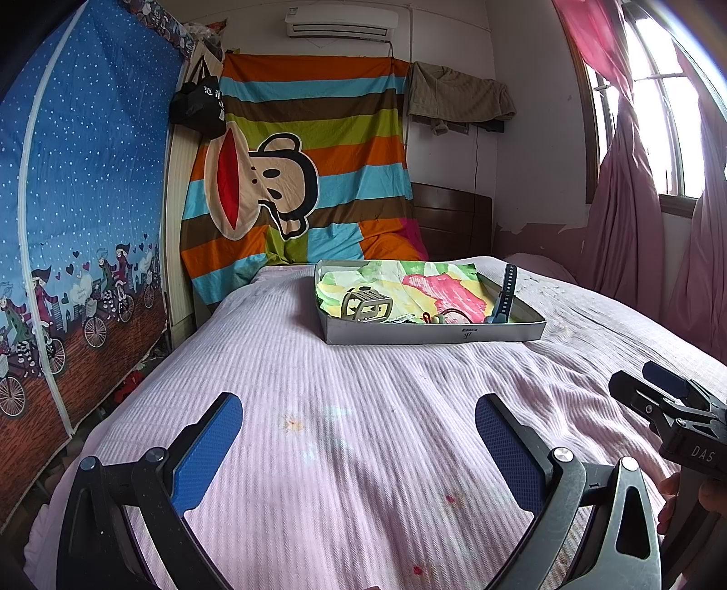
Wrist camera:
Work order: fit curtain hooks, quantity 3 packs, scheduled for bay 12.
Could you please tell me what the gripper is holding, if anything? Nothing; it is empty.
I'd like the distance from the camera to the spot at pixel x=570, y=304. Measure in mm. ~447 millimeters
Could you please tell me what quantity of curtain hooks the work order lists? The work order lists 3 packs of curtain hooks.
how far is the spot at pixel x=294, y=323 from the striped monkey cloth located at x=296, y=181 in real life
Measure in mm. ~1366 millimeters
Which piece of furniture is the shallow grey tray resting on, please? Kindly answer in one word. Bed
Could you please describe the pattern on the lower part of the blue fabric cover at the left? It shows cartoon figures riding bicycles, with small hearts around them.
Which is nearer to the camera, would you say: the pink bedspread located at x=363, y=408 or the dark blue strap located at x=505, y=290? The pink bedspread
Find the depth of the striped monkey cloth located at x=296, y=181. Measure in mm. ~1418 millimeters
